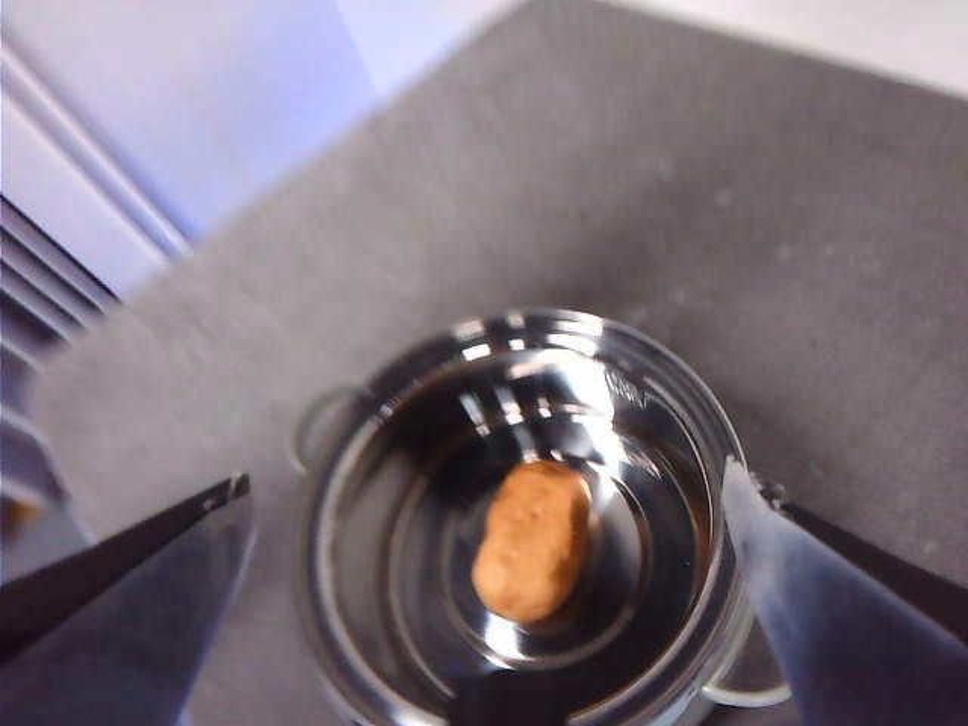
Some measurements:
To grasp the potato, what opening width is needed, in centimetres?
5.5 centimeters
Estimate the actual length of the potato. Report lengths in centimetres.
8.8 centimeters
